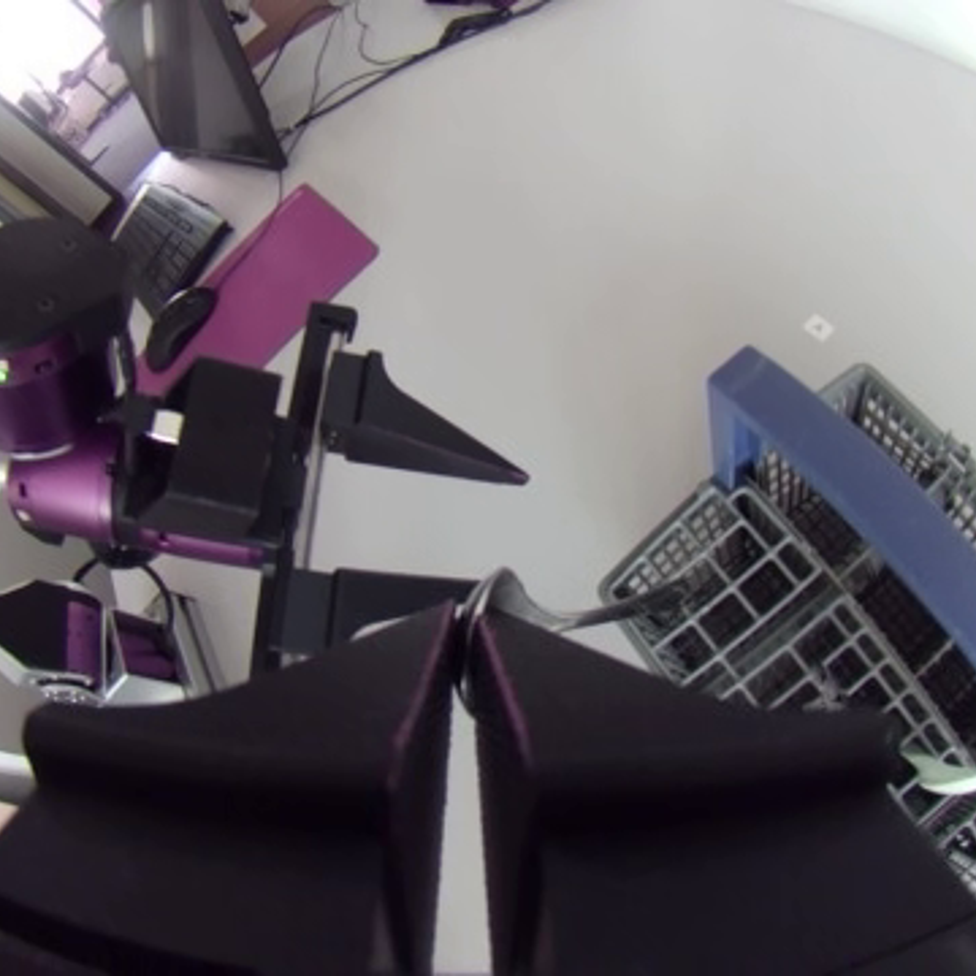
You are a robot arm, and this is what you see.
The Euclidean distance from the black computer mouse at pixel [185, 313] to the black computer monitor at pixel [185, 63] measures 0.432 m.
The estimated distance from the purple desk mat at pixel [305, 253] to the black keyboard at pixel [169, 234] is 0.362 m.
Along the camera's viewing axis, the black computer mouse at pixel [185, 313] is 0.673 m out.
